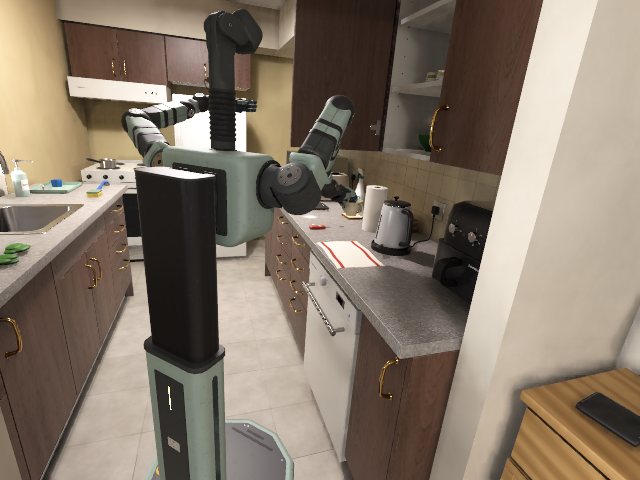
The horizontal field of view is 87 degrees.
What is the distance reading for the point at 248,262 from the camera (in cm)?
358.9

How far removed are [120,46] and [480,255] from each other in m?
3.454

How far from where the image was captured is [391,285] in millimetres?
1188

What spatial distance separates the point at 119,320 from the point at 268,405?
136.2 centimetres

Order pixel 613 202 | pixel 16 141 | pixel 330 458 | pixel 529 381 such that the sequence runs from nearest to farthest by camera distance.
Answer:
1. pixel 613 202
2. pixel 529 381
3. pixel 330 458
4. pixel 16 141

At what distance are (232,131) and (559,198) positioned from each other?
74.2cm

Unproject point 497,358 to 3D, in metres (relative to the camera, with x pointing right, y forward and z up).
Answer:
(0.412, 0.787, -0.275)

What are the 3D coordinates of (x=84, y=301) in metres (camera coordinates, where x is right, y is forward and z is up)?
(-1.184, 1.706, -0.309)

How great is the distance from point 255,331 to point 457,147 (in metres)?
1.894

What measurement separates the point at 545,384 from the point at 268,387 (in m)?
1.435

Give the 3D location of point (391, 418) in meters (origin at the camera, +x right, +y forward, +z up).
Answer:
(0.211, 1.001, -0.527)

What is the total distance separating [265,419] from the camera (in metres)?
1.713

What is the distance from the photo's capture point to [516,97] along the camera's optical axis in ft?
2.708

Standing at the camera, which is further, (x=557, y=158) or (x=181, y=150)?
(x=181, y=150)

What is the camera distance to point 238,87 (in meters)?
3.364

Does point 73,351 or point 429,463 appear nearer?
point 429,463

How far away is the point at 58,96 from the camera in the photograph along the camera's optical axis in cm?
275.6

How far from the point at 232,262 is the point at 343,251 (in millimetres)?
2326

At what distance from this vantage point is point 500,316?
77.2cm

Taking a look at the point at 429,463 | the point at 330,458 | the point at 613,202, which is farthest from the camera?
the point at 330,458

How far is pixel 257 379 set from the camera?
1974mm

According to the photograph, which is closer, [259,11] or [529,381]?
[529,381]

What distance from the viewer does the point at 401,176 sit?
1.976 metres
